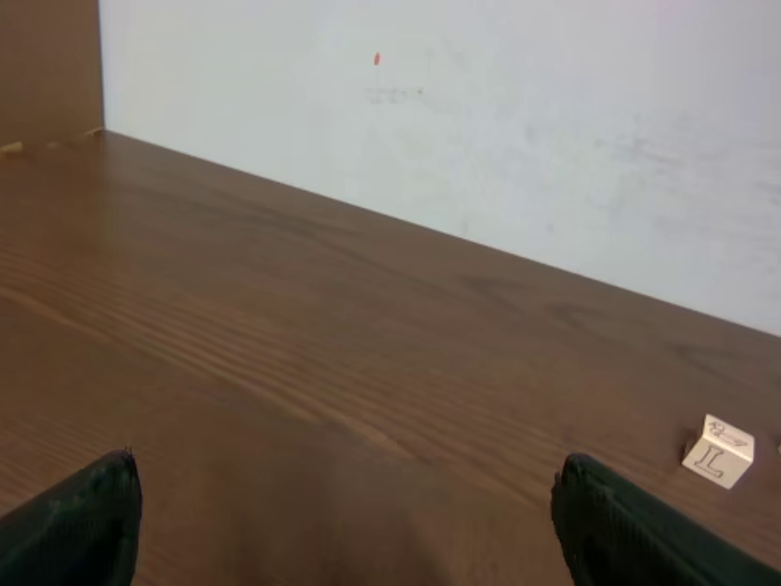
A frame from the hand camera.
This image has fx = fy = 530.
how much distance between gripper fingers and the block @ (719, 458)
=> 353 mm
